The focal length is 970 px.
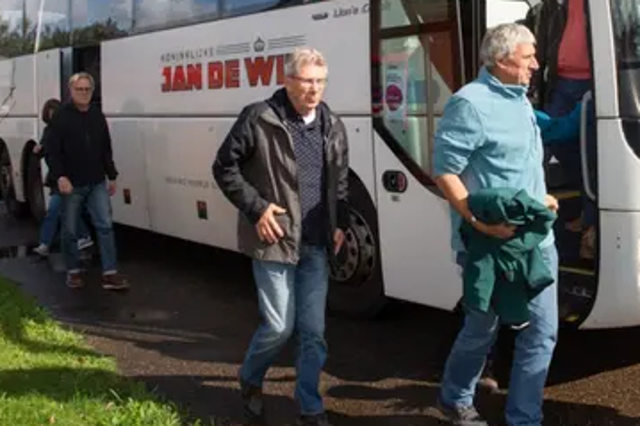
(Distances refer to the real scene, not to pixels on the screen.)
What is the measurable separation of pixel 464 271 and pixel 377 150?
206cm

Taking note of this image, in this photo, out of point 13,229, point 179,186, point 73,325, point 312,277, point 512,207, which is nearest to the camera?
point 512,207

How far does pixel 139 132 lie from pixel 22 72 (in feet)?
12.4

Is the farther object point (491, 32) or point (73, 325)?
point (73, 325)

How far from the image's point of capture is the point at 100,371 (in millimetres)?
6076

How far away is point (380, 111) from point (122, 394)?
90.2 inches

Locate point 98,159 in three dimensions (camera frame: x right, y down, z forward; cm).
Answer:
(-196, -49, 888)

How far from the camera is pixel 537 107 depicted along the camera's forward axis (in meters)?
5.48

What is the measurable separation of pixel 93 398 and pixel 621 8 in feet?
11.4

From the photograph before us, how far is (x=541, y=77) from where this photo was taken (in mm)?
5407

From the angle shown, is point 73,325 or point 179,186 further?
point 179,186

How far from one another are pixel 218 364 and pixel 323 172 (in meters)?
2.07

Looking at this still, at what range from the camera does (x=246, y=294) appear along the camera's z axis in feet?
28.0

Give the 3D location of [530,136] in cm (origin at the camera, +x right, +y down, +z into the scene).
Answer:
(94, -34, 427)

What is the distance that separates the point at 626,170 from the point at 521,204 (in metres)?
0.90

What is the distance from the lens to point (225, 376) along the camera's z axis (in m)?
6.10

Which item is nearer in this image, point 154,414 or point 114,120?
point 154,414

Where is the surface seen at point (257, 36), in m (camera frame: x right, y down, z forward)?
(-0.48, -1.36, 7.49)

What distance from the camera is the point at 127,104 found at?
9893 millimetres

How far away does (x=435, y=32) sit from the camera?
5.75 m

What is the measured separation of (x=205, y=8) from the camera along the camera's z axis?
830cm

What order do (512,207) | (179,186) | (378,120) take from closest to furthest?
(512,207)
(378,120)
(179,186)

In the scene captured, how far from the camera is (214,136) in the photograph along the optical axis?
8238 millimetres
